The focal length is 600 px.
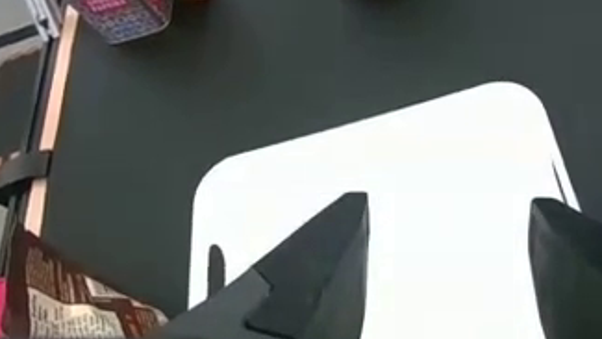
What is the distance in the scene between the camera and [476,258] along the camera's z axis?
10.83 inches

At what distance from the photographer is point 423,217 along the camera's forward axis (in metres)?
0.294

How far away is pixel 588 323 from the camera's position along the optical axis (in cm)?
7.8

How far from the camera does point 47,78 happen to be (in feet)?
1.954

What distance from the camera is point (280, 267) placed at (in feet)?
0.251

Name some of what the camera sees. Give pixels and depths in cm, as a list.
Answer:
- white tray (395, 223): 30.0 cm

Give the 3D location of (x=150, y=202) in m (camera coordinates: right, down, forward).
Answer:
(-0.108, 0.023, 0.471)

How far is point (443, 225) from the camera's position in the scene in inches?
11.34

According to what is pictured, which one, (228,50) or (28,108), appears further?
(28,108)

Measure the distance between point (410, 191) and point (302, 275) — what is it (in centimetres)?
23.4

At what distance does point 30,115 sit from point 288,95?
0.844 ft

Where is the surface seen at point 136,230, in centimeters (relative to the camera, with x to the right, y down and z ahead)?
(-11.7, 4.3, 46.5)

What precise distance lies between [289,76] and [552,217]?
394 mm

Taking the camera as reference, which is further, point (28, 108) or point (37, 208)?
point (28, 108)

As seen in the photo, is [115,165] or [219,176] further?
[115,165]

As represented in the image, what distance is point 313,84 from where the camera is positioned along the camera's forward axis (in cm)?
46.1

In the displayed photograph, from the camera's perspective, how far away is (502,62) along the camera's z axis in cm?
40.2

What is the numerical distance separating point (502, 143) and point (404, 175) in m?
0.052
